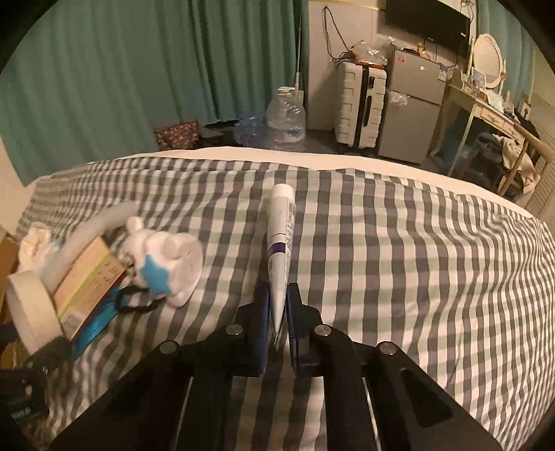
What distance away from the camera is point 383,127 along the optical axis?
110.0cm

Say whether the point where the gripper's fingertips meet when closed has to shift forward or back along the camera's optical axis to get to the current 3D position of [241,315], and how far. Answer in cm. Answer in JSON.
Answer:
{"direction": "back", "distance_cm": 3.9}

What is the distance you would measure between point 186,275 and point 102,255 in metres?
0.080

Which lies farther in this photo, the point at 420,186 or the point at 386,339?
the point at 420,186

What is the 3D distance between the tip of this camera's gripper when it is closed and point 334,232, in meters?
0.058

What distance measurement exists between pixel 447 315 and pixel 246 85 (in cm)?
185.3

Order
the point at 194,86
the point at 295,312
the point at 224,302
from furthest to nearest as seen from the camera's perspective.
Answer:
the point at 194,86
the point at 224,302
the point at 295,312

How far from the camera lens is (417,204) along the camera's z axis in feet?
0.506

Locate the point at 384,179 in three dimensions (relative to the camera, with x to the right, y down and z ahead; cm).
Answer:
(9.9, -5.0, 17.7)

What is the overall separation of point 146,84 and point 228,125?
844 mm

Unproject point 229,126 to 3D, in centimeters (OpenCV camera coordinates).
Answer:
(-40.6, -89.2, 160.2)

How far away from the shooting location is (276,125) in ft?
3.743

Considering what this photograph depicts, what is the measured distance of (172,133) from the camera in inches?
48.54

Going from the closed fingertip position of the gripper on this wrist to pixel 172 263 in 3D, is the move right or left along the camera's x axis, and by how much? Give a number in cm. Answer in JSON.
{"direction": "left", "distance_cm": 6.4}

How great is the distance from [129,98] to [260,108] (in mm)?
1090

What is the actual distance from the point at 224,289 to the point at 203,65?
1.851 metres

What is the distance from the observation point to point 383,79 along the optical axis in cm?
86.7

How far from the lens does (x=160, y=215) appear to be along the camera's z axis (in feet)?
0.603

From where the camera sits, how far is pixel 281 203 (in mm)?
137

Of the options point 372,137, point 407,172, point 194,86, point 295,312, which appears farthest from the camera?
point 194,86

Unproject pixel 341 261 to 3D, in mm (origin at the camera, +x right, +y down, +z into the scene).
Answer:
(43, 19, 139)

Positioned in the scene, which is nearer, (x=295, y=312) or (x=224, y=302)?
(x=295, y=312)

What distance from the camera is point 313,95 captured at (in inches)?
53.53

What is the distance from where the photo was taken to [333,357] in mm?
61

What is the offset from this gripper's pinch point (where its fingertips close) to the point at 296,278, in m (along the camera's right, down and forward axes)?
(0.011, -0.006, 0.010)

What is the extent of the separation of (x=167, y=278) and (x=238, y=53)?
5.904ft

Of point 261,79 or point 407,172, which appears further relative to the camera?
point 261,79
